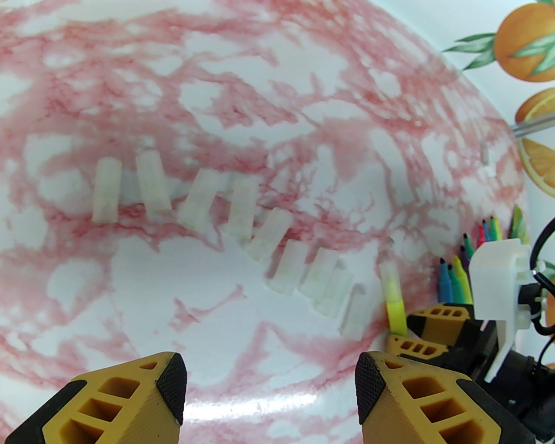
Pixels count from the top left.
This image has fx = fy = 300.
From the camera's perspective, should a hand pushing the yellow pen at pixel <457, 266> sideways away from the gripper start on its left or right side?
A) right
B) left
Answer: B)
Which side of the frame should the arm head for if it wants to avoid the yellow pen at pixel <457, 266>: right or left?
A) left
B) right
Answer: A)
